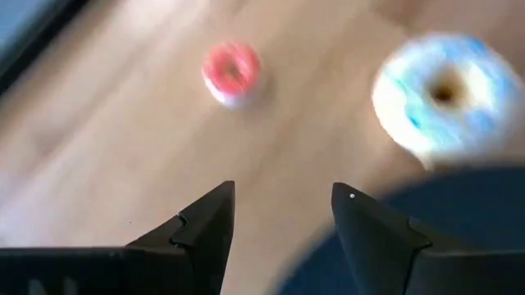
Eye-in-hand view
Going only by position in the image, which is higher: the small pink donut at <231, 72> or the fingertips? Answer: The small pink donut at <231, 72>.
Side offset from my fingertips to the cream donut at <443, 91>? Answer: Right: 0.109 m.
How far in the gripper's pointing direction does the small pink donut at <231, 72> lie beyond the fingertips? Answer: Approximately 0.123 m.
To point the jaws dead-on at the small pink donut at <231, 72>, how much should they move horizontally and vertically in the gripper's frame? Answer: Left: 0.037 m, up: 0.041 m.
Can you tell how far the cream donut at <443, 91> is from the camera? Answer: Approximately 0.176 m.
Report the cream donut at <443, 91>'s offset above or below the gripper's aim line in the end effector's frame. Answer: Up: 0.032 m.
